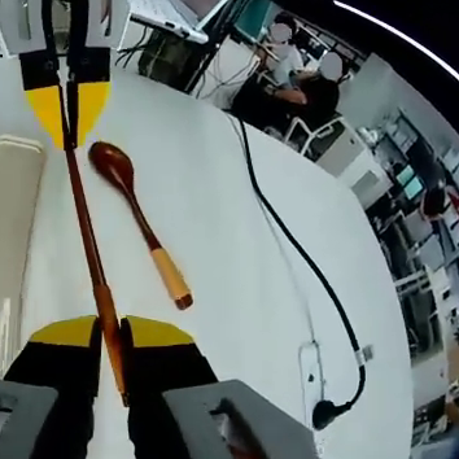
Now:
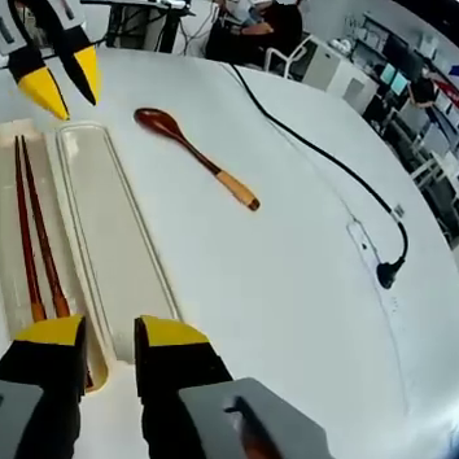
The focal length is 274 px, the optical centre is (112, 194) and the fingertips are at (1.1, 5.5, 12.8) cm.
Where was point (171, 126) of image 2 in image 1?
[126, 175]
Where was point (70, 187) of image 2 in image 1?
out of view
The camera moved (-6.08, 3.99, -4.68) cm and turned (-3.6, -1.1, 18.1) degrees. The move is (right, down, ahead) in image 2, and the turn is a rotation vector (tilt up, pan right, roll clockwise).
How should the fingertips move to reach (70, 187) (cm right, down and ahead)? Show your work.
Same point in image 1: out of view, so can't triangulate
Estimated depth ≈ 23.7 cm
Right of the camera = (x − centre x) × depth ÷ focal length = (70 − 112) × 23.7 ÷ 274 = -3.6 cm
Down from the camera = (y − centre y) × depth ÷ focal length = (187 − 194) × 23.7 ÷ 274 = -0.6 cm
Offset = (right, down, depth) − fingertips = (-3.6, -0.6, 23.7) − (1.1, 5.5, 12.8) = (-4.7, -6.1, 10.9) cm
Would the fingertips close on that exact spot? no
